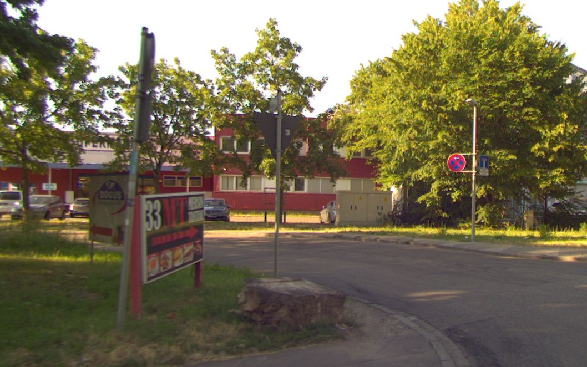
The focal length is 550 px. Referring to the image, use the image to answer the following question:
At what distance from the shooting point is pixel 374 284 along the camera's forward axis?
9.92m

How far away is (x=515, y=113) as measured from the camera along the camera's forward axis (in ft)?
81.2

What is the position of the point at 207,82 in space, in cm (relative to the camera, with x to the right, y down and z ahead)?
(-426, -491, 2857)

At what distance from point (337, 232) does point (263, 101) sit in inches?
348

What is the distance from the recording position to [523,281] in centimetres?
993

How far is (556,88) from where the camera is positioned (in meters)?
24.3

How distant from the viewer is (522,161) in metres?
24.1

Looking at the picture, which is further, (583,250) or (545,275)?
(583,250)

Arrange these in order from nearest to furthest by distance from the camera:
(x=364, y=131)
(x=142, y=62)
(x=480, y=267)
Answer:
(x=142, y=62), (x=480, y=267), (x=364, y=131)

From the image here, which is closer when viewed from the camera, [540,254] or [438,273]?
[438,273]

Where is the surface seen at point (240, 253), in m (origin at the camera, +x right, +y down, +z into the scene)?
(-1.46, 1.90, 15.74)

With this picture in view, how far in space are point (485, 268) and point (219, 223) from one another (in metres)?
18.5

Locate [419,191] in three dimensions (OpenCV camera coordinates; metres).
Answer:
(7.41, 0.44, 31.79)

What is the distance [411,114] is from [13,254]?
16806 mm

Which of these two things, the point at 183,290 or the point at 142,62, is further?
the point at 183,290

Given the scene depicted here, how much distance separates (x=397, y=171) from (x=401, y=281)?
63.0ft

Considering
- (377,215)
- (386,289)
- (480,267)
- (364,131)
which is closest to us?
(386,289)

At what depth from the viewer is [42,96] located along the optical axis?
26.5 metres

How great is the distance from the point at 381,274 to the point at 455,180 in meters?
16.6

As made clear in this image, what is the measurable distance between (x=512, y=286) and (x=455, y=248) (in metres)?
6.60

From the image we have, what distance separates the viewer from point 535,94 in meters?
22.7

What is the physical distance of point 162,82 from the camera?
29.3 meters

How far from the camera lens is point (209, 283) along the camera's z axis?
303 inches
